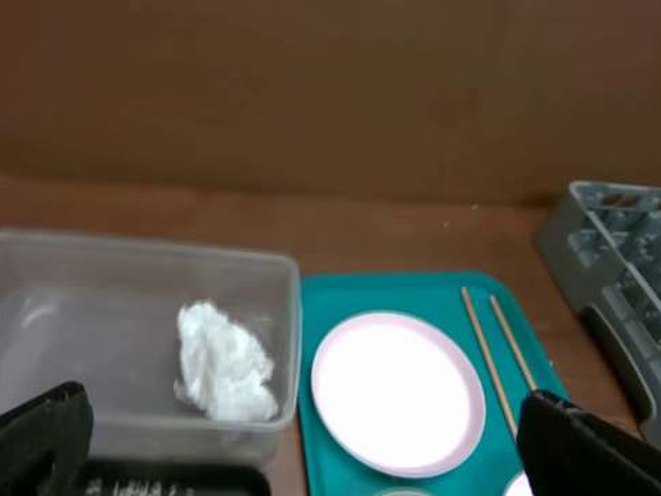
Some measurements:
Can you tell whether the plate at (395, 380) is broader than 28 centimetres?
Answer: Nope
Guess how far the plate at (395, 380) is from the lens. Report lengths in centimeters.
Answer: 49.6 centimetres
